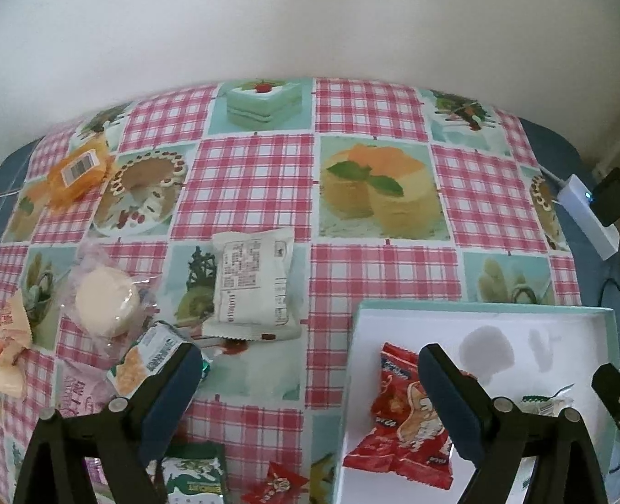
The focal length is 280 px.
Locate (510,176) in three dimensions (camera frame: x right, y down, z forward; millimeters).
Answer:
(231, -91, 256)

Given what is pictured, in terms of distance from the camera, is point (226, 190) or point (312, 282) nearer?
point (312, 282)

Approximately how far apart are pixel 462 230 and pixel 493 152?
0.135 m

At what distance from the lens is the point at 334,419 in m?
0.164

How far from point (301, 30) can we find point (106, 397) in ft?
1.367

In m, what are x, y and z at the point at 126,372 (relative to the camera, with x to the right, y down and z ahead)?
(-0.125, 0.079, 0.148)

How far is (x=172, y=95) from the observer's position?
0.980 feet

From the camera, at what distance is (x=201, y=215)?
0.768 feet

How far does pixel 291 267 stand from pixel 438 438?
6.13 inches

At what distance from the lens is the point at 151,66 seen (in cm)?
28.8

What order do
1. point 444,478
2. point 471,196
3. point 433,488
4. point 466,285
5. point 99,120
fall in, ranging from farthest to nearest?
1. point 99,120
2. point 471,196
3. point 466,285
4. point 433,488
5. point 444,478

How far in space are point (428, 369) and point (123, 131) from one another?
0.402m

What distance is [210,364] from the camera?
0.180m

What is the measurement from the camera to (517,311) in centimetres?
17.1

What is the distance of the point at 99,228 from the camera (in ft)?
0.772

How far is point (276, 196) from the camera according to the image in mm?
242

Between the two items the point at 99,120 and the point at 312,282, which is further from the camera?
the point at 99,120

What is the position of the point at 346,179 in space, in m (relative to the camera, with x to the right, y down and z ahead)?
(0.033, -0.066, 0.249)

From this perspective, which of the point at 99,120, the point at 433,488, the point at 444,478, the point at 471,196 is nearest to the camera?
the point at 444,478

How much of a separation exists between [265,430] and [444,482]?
0.402 feet

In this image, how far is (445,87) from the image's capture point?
31.0 centimetres

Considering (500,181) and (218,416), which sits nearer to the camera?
(218,416)

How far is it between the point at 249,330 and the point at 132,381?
0.091 metres
